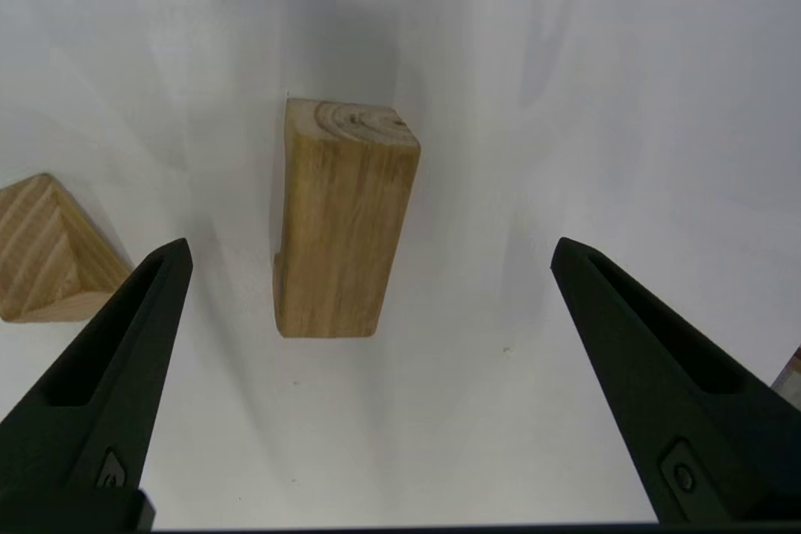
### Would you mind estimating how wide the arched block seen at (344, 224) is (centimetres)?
3.0 cm

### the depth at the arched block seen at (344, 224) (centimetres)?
11.9 cm

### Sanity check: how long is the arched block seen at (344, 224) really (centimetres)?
6.6 cm

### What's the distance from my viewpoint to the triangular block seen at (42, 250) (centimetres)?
12.8 cm

